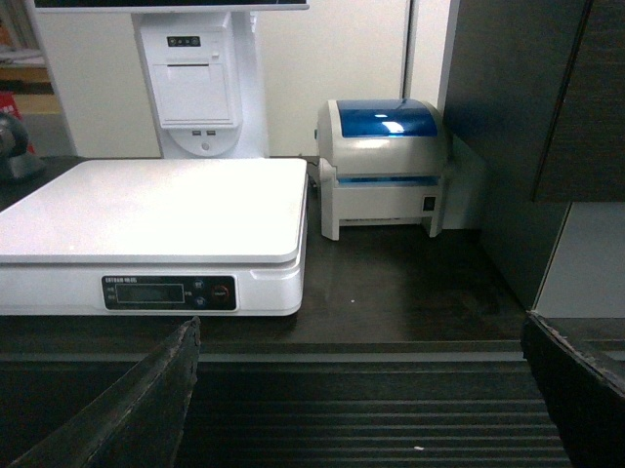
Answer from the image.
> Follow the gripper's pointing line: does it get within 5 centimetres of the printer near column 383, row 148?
No
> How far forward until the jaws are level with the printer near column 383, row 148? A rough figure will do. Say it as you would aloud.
Forty-one centimetres
